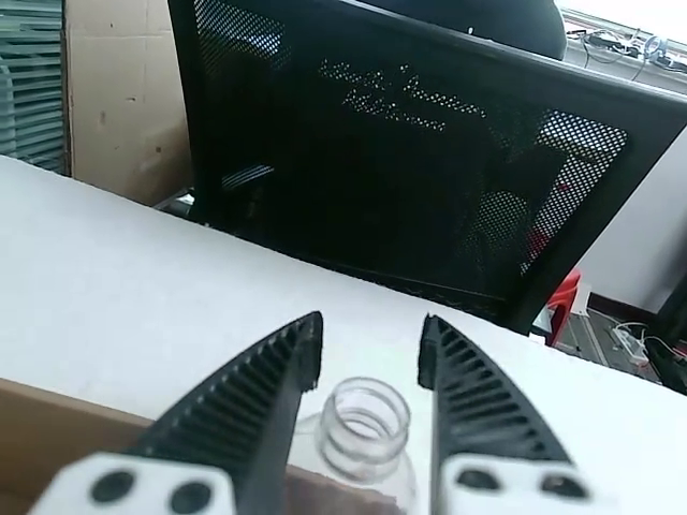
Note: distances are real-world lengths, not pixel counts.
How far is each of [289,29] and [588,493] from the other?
1.238 ft

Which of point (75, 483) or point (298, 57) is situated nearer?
point (75, 483)

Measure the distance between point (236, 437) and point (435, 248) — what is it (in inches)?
16.98

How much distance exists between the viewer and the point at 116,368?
0.248m

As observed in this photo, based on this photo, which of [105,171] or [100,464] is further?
[105,171]

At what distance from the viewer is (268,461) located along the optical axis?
3.67 inches

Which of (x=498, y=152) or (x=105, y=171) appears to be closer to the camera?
(x=498, y=152)

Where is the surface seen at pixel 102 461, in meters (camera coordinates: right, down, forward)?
(-0.039, 0.032, 0.076)

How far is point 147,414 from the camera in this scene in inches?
8.98

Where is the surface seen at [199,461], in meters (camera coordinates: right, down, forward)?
(-0.025, 0.033, 0.079)

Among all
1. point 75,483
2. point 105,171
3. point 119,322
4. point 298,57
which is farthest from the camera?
point 105,171

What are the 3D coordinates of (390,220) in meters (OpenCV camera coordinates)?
(0.036, -0.038, 0.493)

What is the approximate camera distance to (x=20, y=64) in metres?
0.873

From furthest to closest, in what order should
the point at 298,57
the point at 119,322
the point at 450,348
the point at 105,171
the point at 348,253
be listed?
the point at 105,171, the point at 348,253, the point at 298,57, the point at 119,322, the point at 450,348

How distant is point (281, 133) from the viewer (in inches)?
18.31

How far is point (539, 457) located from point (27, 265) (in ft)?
1.044

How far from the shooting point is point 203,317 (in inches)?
11.74

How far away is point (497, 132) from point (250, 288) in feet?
0.748

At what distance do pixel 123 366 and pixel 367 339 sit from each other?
145 mm

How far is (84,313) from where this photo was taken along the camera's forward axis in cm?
27.5

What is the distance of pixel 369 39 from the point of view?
345 millimetres

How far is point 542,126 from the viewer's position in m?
0.367

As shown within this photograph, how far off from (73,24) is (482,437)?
106.0 centimetres
